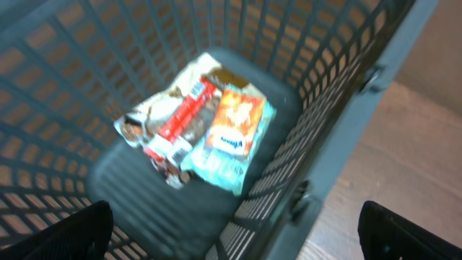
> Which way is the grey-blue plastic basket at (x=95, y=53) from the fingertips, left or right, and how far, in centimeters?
16.3cm left.
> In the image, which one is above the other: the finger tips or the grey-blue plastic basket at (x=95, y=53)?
The grey-blue plastic basket at (x=95, y=53).
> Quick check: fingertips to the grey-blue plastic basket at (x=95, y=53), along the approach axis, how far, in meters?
0.221m.
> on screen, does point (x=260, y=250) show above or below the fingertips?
Below.
